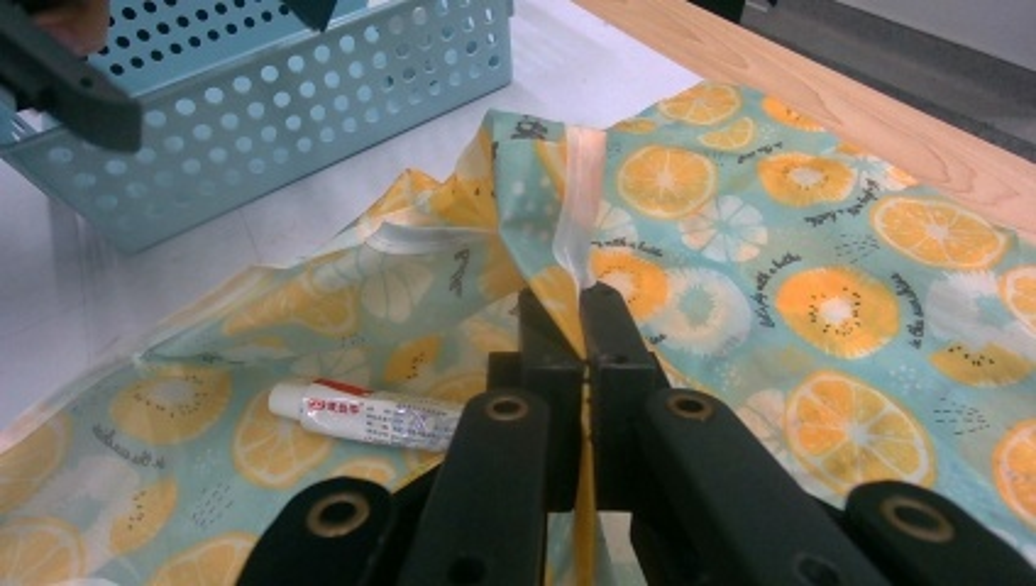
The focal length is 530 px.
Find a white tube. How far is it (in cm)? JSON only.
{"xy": [365, 413], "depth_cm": 20.6}
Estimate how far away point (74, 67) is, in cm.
13.9
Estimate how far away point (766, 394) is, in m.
0.212
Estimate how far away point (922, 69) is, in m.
1.349
